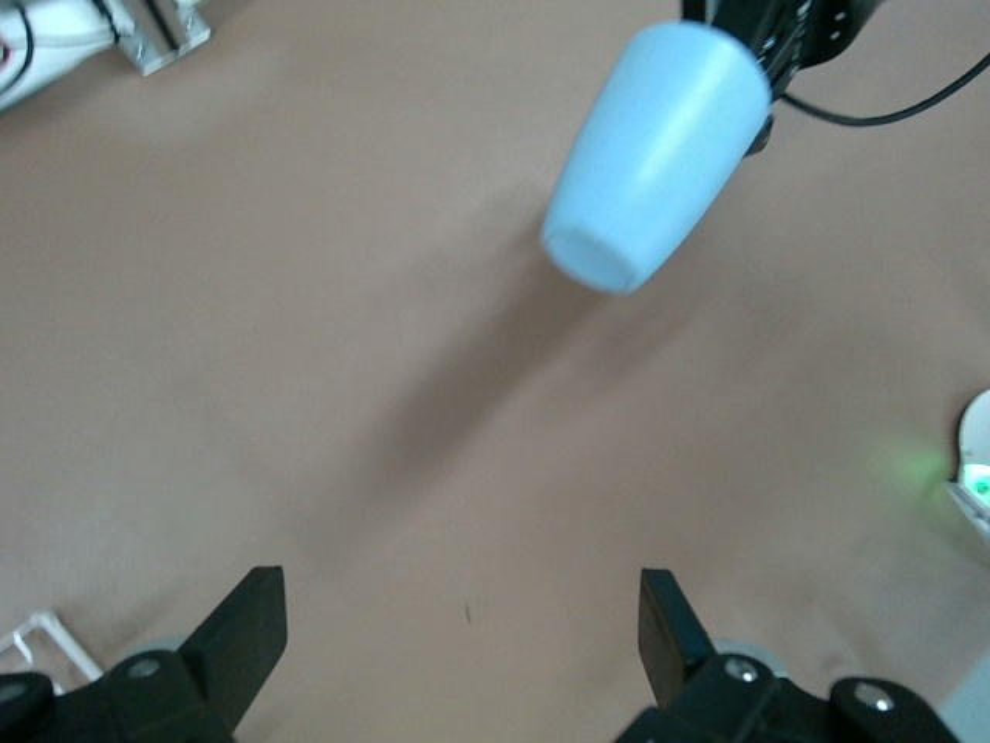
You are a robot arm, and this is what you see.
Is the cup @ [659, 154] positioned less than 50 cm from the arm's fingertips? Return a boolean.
true

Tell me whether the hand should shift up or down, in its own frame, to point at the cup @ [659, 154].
up

